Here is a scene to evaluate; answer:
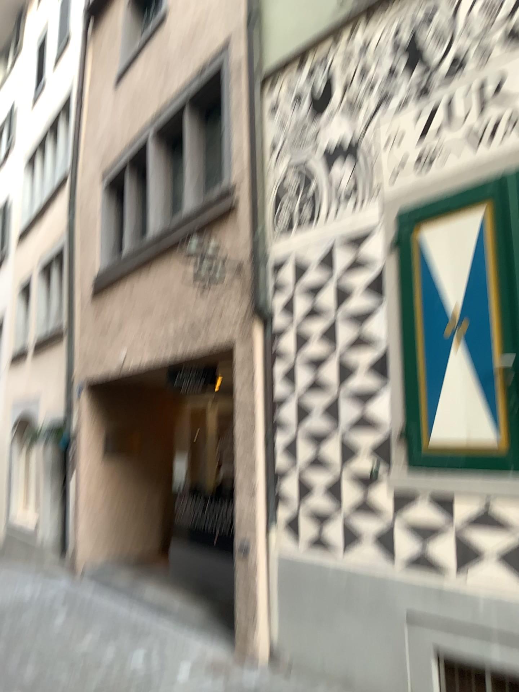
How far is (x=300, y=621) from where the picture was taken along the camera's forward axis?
3.94m

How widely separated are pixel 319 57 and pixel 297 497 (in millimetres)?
3224

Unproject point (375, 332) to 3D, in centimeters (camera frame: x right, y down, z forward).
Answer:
(74, -7, 373)

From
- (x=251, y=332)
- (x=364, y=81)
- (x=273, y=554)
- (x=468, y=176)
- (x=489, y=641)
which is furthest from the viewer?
(x=251, y=332)

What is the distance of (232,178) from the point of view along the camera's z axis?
4914 mm

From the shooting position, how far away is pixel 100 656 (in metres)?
4.39

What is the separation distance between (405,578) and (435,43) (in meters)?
3.21

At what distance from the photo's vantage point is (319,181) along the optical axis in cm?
422

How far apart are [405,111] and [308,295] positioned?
1.36 m

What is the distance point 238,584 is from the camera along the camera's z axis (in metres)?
4.47

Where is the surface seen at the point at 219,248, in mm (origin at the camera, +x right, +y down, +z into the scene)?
(-356, -816, 4953)

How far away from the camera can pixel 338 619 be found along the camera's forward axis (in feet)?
12.1

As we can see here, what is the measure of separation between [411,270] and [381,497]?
1404mm

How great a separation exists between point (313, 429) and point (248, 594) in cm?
140

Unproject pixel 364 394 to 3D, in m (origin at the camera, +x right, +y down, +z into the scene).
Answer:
(0.68, 0.33, 3.75)

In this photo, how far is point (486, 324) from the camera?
10.3 ft

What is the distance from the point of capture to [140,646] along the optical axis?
4.56 meters

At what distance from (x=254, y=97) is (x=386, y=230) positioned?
1.91 meters

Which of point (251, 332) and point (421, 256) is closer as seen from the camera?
point (421, 256)

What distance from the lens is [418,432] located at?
341cm

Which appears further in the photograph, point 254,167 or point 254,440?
point 254,167

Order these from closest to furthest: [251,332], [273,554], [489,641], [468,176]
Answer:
[489,641], [468,176], [273,554], [251,332]

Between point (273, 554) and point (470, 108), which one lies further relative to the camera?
point (273, 554)
